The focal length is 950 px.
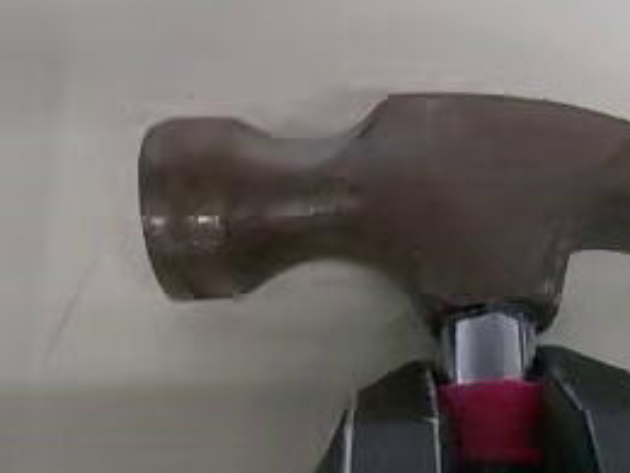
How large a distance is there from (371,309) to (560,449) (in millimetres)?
29

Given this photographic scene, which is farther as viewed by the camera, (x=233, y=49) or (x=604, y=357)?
(x=233, y=49)

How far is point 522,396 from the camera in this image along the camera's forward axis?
3.54 inches

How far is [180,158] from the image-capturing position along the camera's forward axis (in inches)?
4.16

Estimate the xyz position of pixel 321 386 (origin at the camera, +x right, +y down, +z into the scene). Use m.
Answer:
(0.001, 0.016, 0.101)

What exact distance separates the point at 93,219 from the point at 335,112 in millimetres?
31

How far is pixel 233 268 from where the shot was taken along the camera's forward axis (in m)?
0.10

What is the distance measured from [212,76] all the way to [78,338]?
37 mm

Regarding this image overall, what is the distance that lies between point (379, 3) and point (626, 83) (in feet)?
0.11

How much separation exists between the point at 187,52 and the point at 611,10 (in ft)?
0.18

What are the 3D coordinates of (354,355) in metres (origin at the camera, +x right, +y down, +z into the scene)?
(0.004, 0.013, 0.100)

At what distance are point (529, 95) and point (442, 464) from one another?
5.5cm

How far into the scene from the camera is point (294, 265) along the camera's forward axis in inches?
4.13

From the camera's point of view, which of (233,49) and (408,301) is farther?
(233,49)

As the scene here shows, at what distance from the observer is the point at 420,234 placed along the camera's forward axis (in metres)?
0.10

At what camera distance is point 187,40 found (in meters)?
0.12

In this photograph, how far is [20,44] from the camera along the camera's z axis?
0.12 metres

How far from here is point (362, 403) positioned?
0.09m

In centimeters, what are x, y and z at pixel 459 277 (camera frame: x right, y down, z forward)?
(1.5, 0.4, 9.6)

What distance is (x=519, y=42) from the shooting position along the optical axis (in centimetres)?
11.8
